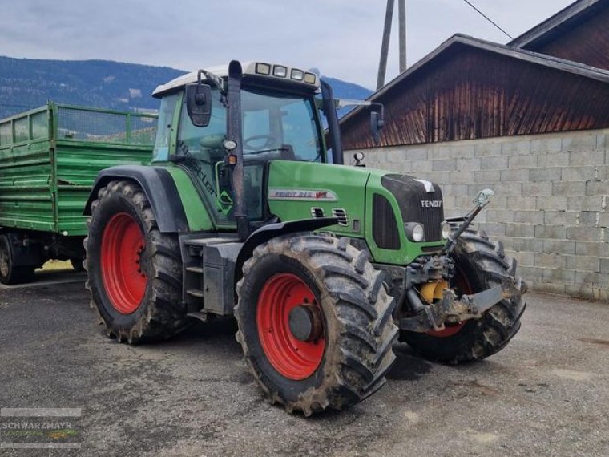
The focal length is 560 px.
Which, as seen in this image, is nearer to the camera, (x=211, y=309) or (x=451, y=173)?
(x=211, y=309)

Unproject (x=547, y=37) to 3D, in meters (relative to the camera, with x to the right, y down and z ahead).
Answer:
(4.53, -3.56, 10.51)

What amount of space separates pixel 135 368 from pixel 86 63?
3347 cm

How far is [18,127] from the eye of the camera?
8080 millimetres

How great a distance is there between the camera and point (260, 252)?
3784mm

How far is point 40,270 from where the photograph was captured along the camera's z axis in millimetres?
10224

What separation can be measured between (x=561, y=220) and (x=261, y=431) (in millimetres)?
6358

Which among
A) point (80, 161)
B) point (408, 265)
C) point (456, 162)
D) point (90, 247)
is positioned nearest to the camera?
point (408, 265)

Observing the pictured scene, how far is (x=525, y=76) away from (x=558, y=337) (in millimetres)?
4481

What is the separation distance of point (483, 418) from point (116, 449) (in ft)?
7.16

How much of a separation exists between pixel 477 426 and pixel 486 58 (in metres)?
7.10

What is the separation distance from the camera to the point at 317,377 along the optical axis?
337 cm

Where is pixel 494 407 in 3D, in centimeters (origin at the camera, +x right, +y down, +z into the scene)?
(125, 118, 371)

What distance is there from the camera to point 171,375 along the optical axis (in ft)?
14.0

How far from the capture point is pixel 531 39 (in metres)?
10.5

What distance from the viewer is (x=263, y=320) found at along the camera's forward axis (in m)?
3.86

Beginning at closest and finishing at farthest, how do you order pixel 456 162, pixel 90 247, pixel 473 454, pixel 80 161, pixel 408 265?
pixel 473 454
pixel 408 265
pixel 90 247
pixel 80 161
pixel 456 162

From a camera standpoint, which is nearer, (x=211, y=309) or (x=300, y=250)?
(x=300, y=250)

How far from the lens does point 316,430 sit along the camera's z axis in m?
3.30

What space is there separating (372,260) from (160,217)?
1.86m

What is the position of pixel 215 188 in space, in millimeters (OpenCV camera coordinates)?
(-778, -352, 4898)

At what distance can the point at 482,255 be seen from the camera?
14.4 feet

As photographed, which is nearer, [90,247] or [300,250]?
[300,250]
